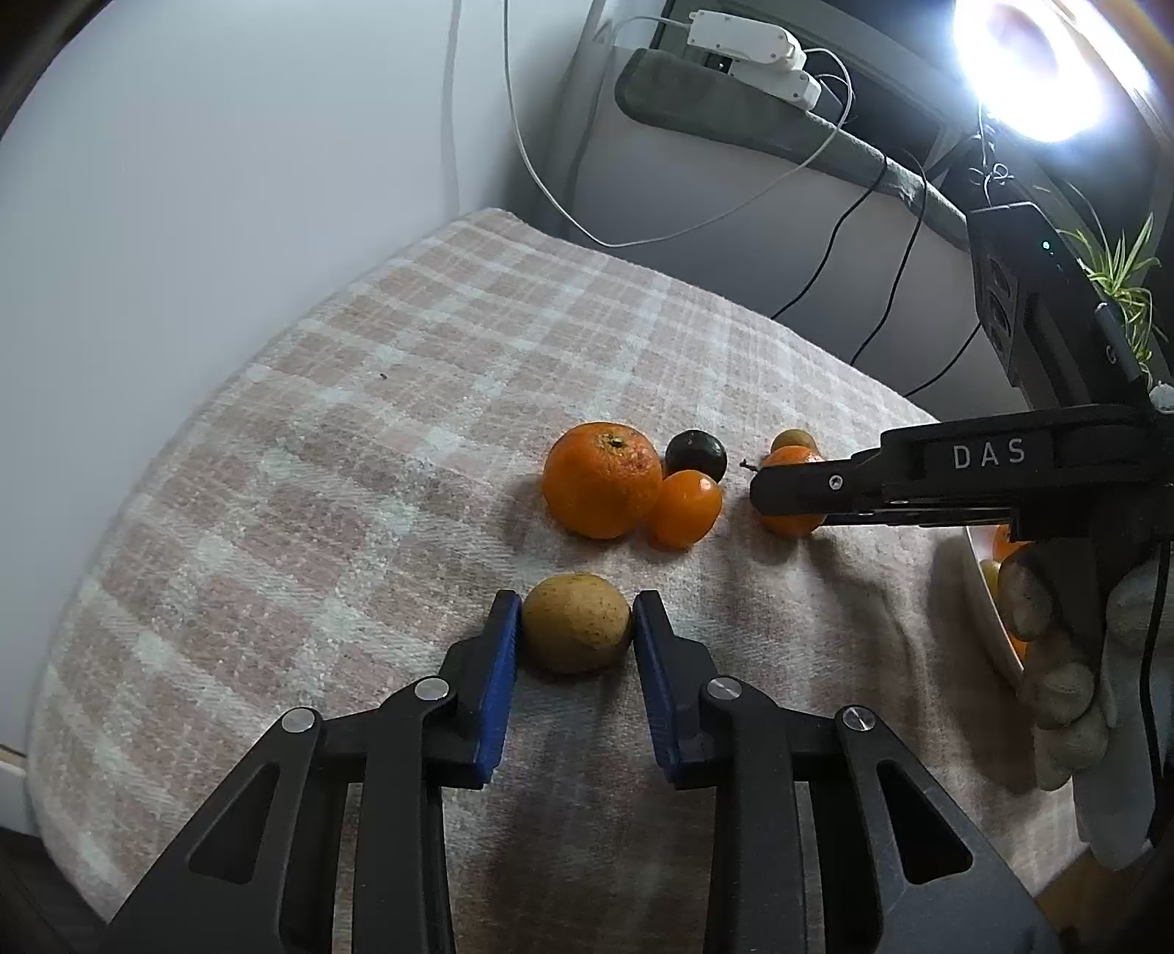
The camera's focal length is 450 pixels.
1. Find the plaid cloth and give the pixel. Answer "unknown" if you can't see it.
x=381, y=411
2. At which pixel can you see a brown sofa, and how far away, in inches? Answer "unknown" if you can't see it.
unknown
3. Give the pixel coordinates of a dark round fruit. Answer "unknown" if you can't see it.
x=696, y=454
